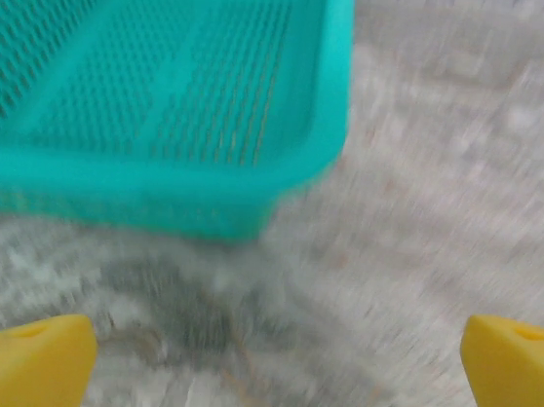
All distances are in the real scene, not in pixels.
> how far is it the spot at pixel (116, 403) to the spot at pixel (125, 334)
approx. 3.2 centimeters
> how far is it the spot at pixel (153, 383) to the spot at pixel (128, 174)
approx. 11.5 centimeters
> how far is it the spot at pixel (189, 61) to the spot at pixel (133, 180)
approx. 22.5 centimeters
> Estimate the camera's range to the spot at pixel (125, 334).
approx. 19.9 centimeters
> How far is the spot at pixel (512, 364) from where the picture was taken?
approx. 7.6 centimeters
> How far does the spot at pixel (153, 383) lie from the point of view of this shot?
approx. 18.6 centimeters
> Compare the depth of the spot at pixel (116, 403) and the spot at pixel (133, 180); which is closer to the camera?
the spot at pixel (133, 180)
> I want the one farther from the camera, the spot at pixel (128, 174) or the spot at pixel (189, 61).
the spot at pixel (189, 61)
